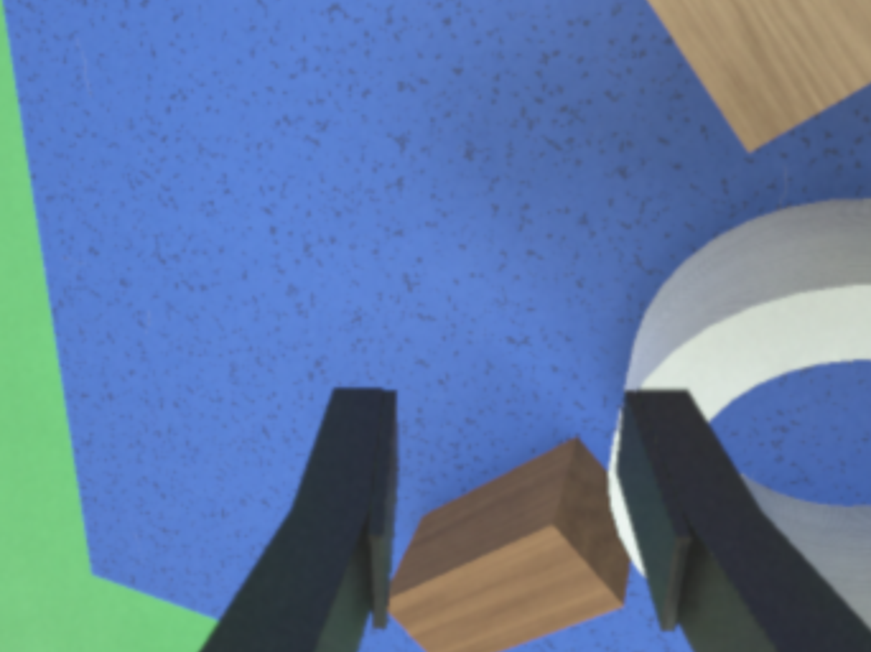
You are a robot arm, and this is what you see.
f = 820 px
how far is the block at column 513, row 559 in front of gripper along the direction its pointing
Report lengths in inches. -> About 2.6 in, forward only.
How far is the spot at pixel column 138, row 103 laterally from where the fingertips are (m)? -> 0.103 m left or so.
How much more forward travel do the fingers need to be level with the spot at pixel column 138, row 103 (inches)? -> Around 5.6 in to go.
